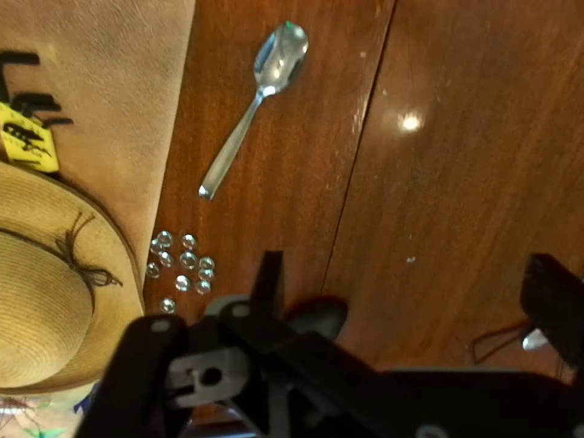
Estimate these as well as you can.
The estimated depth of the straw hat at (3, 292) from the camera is 444 millimeters.
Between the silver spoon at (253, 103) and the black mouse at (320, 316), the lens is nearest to the silver spoon.
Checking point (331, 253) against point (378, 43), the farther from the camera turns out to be point (331, 253).
